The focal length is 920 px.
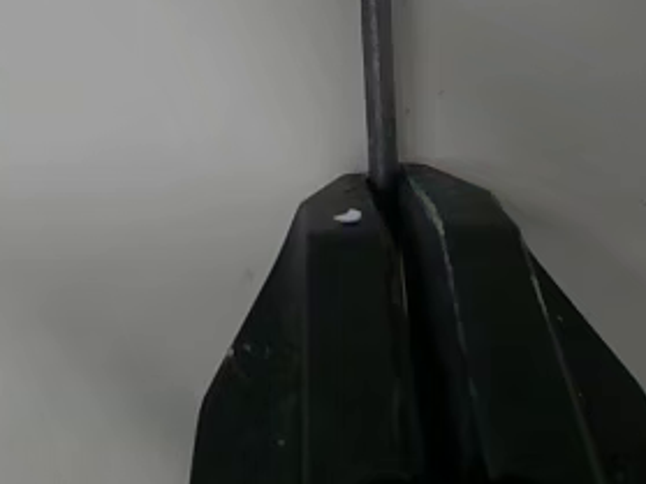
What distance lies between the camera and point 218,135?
4.14 inches

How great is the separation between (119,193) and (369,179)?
3.1cm

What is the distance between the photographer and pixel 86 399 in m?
0.111

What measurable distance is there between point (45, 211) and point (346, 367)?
2.06 inches

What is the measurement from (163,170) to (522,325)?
51 millimetres

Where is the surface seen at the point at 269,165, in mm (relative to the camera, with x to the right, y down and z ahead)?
(-6, -9, 106)

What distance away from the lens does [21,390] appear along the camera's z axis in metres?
0.110

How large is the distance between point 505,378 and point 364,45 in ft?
0.150

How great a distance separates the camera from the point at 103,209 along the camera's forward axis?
0.106 m

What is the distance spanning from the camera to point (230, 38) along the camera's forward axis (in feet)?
0.337

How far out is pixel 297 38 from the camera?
4.05 inches

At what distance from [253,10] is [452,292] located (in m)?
0.046

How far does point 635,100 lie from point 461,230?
0.038m

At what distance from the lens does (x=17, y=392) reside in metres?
0.110

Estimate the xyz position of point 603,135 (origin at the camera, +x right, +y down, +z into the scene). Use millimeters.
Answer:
(32, -12, 104)

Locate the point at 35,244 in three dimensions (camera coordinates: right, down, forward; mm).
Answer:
(-33, 0, 106)

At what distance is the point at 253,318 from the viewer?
7.4 cm

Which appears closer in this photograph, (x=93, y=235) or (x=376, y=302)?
(x=376, y=302)

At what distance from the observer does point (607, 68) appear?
0.338ft
